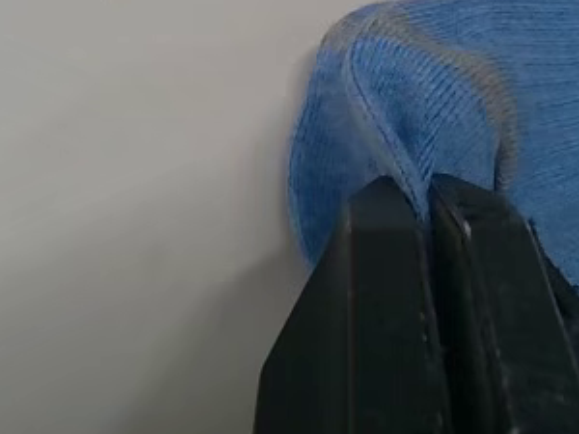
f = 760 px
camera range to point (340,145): 112 millimetres
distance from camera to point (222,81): 132 millimetres
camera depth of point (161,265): 117 millimetres
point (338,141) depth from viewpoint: 113 millimetres
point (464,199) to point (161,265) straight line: 53 millimetres
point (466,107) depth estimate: 103 millimetres
